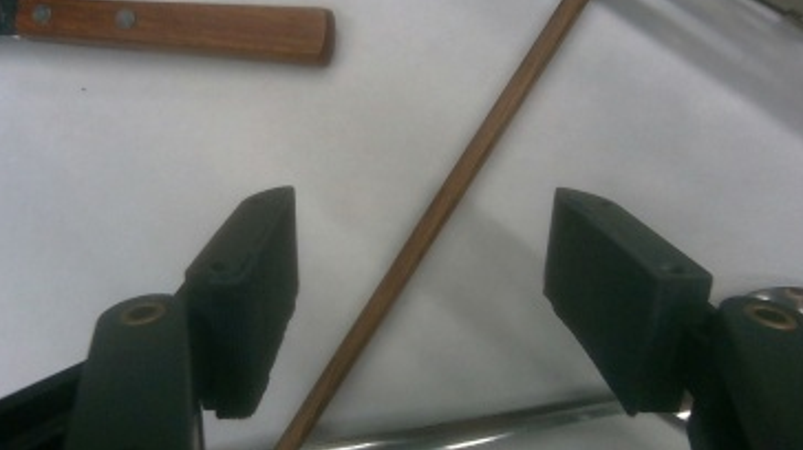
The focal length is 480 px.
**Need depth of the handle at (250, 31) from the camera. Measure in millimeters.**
about 138 millimeters

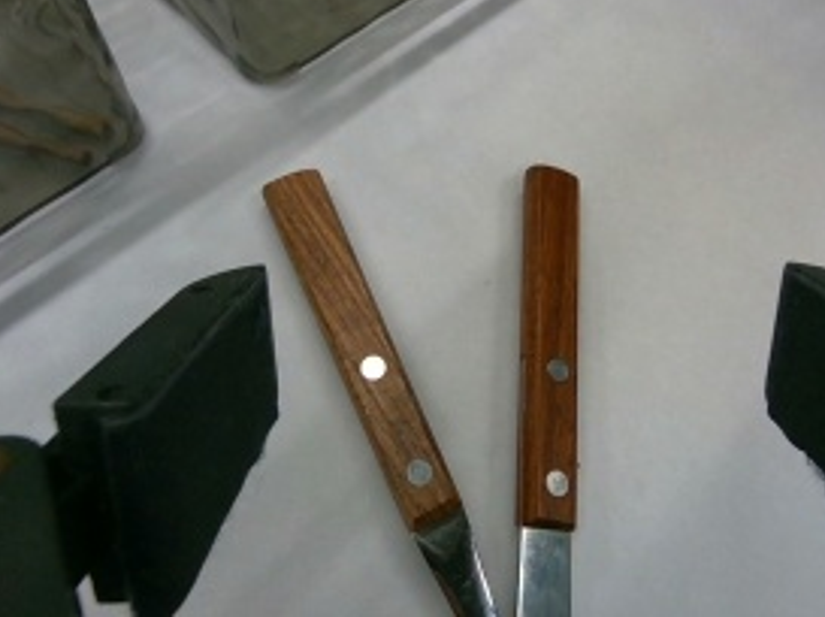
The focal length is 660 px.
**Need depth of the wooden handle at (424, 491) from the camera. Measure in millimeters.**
about 145 millimeters

